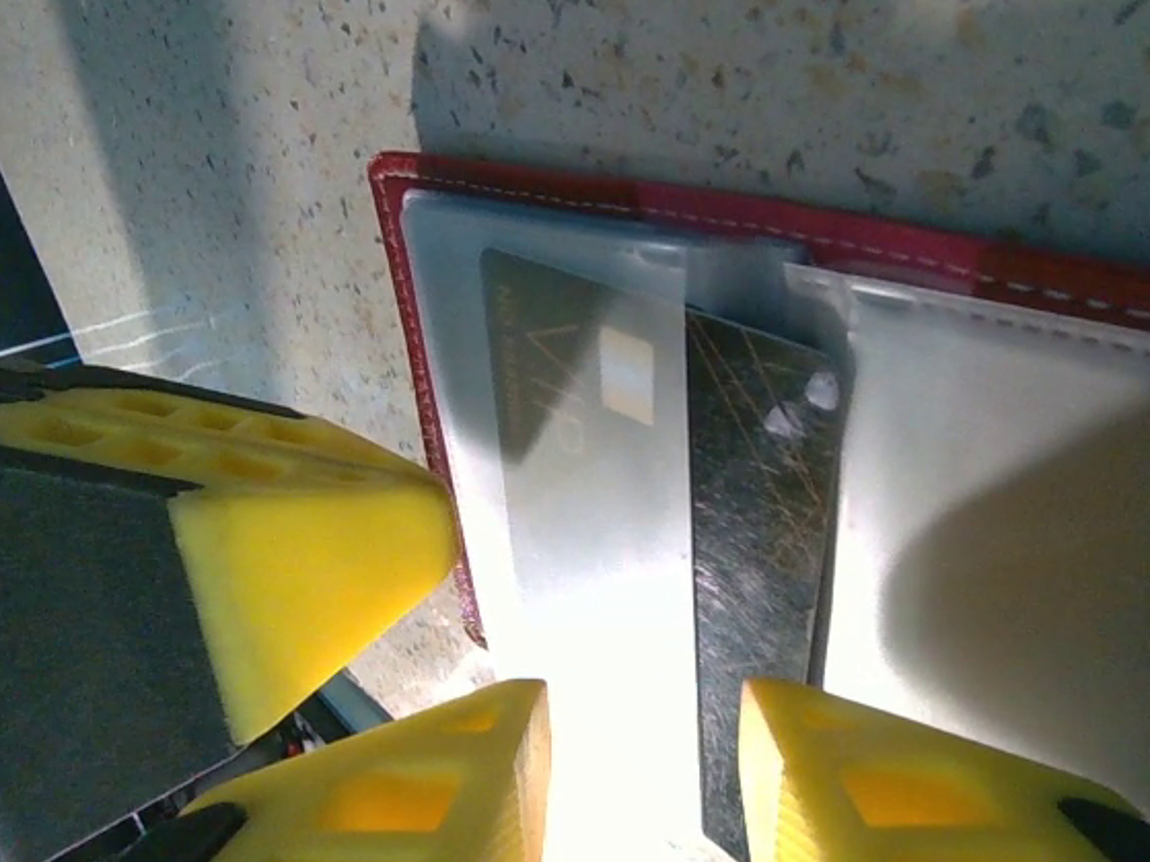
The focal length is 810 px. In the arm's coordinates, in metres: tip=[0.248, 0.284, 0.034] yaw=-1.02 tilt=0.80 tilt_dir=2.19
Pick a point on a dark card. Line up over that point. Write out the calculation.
Dark card: at (764, 535)
Spot straight below the gripper: (760, 626)
Gap right in the picture ≈ 0.000 m
Gap up in the picture ≈ 0.015 m
Picture right, in the arm's axes = (cos(yaw), sin(yaw)) = (cos(-1.02), sin(-1.02)) = (0.523, -0.852)
Picture up, in the arm's axes = (-sin(yaw), cos(yaw)) = (0.852, 0.523)
Move = gap right * picture right + gap up * picture up = 0.000 * (0.523, -0.852) + 0.015 * (0.852, 0.523) = (0.013, 0.008) m
Target = tip + move = (0.248, 0.284) + (0.013, 0.008) = (0.261, 0.292) m
Length of the move = sqrt(0.013^2 + 0.008^2) = 0.015 m
Lined up already (within 0.02 m)? 0.015 < 0.02, so yes
